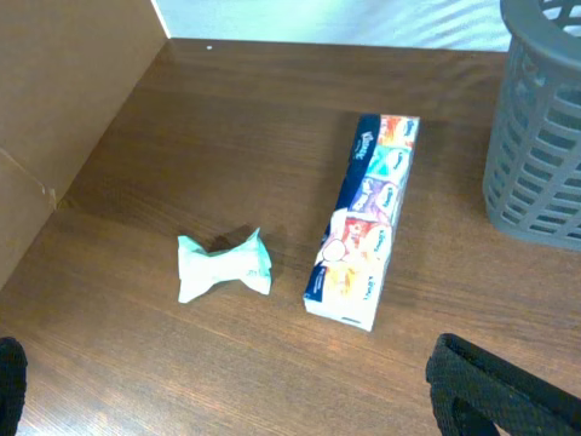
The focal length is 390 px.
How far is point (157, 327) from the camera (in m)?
0.501
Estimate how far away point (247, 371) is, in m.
0.446
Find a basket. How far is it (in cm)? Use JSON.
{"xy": [554, 177], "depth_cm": 31.0}
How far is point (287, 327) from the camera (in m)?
0.459
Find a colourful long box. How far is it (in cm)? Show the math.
Location: (344, 286)
Edge pixels: (335, 210), (396, 225)
Span in pixels = √((396 − 335)² + (225 − 210)²) = 63 px
True span ≈ 6.8 cm
Distance from the camera = focal length × true span ÷ span in pixels = 390 × 6.8 ÷ 63 = 42.1 cm
